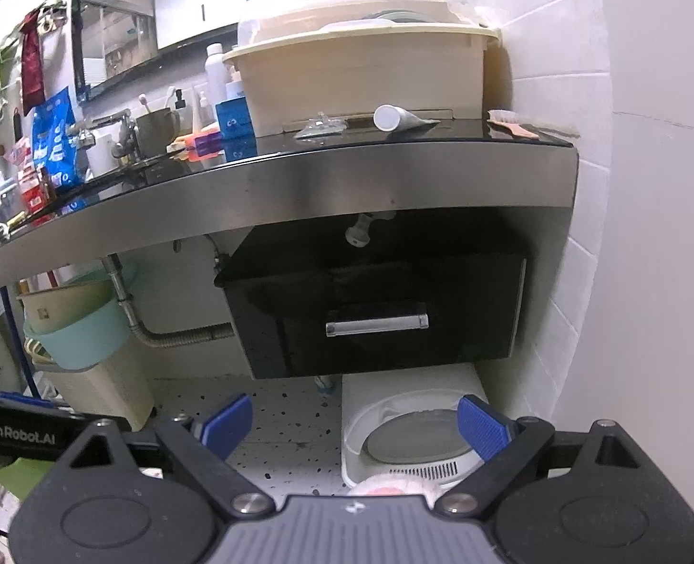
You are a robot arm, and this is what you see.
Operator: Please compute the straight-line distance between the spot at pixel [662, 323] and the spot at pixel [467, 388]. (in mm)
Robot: About 435 millimetres apart.
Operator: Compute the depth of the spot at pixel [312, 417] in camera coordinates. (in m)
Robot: Looks like 0.997 metres.
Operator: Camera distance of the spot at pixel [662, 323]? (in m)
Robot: 0.214 metres.
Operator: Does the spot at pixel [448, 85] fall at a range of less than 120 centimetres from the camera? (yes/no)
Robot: Yes.
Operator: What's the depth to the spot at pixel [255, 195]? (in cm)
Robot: Roughly 36.9 centimetres.
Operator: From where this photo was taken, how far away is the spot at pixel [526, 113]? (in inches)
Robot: I'd say 17.4 inches.
